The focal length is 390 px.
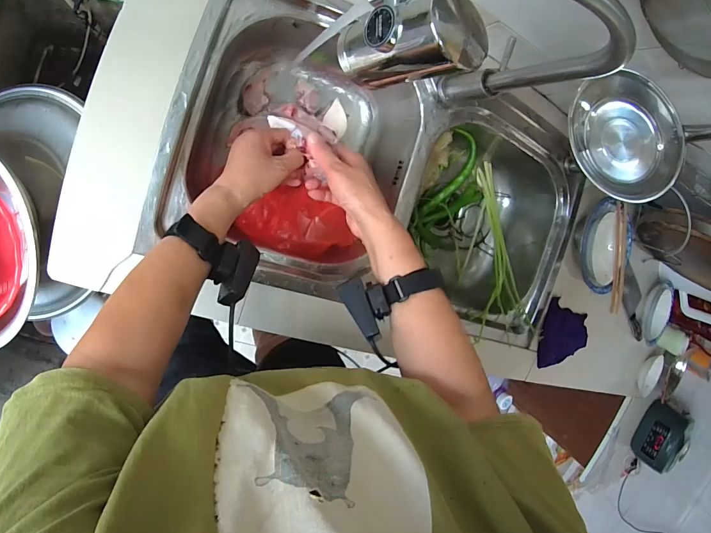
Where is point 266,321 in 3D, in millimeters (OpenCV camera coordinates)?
(-121, 76, 523)

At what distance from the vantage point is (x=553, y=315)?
29.34 inches

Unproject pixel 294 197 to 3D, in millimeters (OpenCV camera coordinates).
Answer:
(-87, -101, 564)

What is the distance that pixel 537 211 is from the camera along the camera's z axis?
799 millimetres

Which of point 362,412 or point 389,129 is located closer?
point 362,412

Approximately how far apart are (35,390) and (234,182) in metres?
0.291

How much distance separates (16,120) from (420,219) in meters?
0.835

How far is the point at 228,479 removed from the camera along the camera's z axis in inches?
7.87

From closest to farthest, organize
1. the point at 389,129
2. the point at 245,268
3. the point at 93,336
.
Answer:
the point at 93,336 < the point at 245,268 < the point at 389,129

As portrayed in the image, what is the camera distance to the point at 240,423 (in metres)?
0.246

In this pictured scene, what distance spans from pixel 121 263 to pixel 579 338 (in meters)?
0.896

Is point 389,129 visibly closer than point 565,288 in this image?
Yes

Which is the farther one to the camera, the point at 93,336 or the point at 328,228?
the point at 328,228

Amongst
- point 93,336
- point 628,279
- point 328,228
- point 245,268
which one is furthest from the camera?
point 628,279

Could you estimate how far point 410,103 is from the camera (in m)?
0.578

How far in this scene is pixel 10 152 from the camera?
536mm

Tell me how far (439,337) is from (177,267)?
0.867ft

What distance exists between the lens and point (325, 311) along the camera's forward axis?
55.8 cm

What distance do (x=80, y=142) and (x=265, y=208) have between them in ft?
0.884

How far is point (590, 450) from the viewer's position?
1206 millimetres

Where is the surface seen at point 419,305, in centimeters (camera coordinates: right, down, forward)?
(6.7, 4.0, 40.7)

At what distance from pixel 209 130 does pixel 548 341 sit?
757 millimetres

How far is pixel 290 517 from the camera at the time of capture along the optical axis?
0.186 metres
